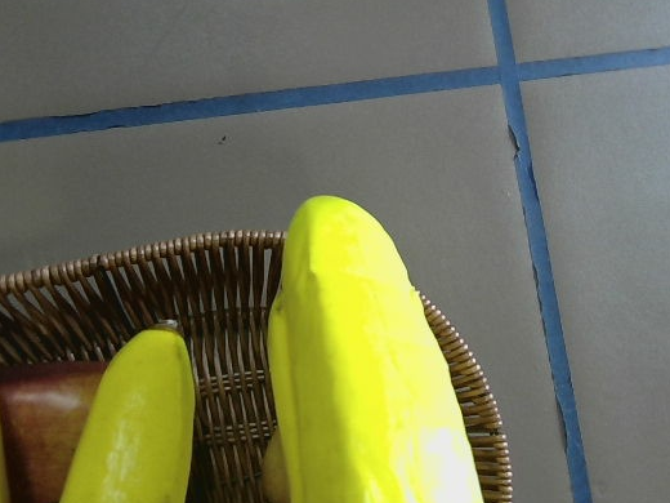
What's the camera depth reading for pixel (x=385, y=444)?
Answer:
12.5 cm
distance camera pixel (x=16, y=97)
Answer:
29.7 cm
Please verify whether the lens is less than 10 cm from pixel (x=245, y=363). Answer yes or no.
Answer:
no
How far from the camera would you say pixel (x=108, y=57) is?
Answer:
30.5 cm
How far is pixel (x=504, y=276) from me, looking through this camera?
Answer:
32.0 cm
Find the distance between pixel (x=378, y=263) and the camera.
Answer:
16.3 cm
Give the 3D distance separating pixel (x=512, y=426) and pixel (x=378, y=263).
Answer:
19.2 cm
